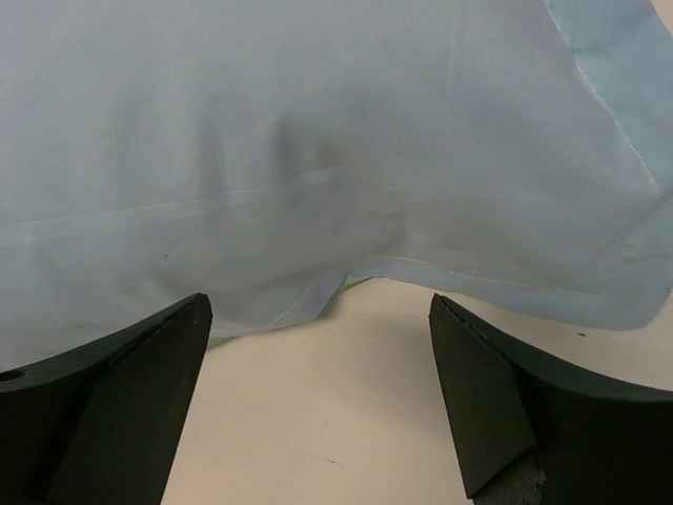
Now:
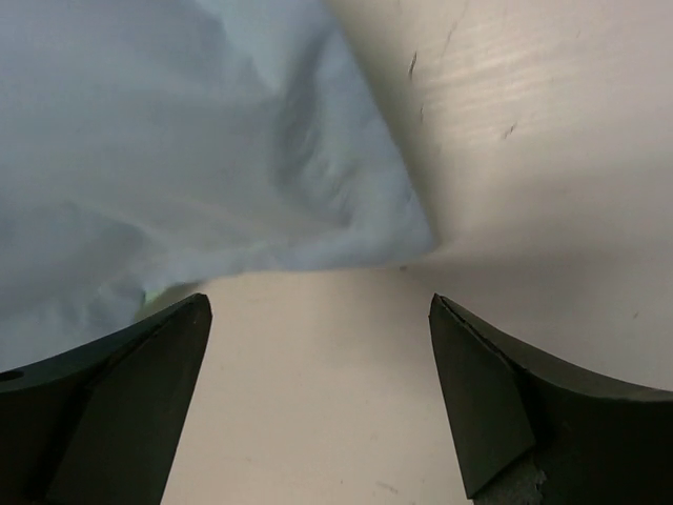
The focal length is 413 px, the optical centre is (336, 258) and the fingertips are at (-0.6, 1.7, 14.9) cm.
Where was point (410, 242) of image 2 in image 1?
[624, 316]
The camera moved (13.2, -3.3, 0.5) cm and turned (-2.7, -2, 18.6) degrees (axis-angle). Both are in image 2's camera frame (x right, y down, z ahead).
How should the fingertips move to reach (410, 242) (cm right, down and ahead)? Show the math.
In image 1: (624, 316)
Lens distortion: small
Without the rotation = (624, 316) rotated by (2.7, 2, -18.6) degrees = (646, 198)
Parallax in x = 646 - 410 = 236 px
Pixels from centre = 646 - 336 = 310 px
Depth = (focal length * move right - pixels from centre * move ahead) / parallax = (413 * 13.2 - 310 * 0.5) / 236 = (5451.6 - 155) / 236 = 5296.6 / 236 = 22.4 cm
Right of the camera = (x - centre x) * depth / focal length = (410 - 336) * 22.4 / 413 = 4.0 cm
Down from the camera = (y - centre y) * depth / focal length = (242 - 258) * 22.4 / 413 = -0.9 cm
Offset = (right, down, depth) - fingertips = (4.0, -0.9, 22.4) - (-0.6, 1.7, 14.9) = (4.6, -2.6, 7.5) cm
If I closed now, would that point be between the fingertips? no
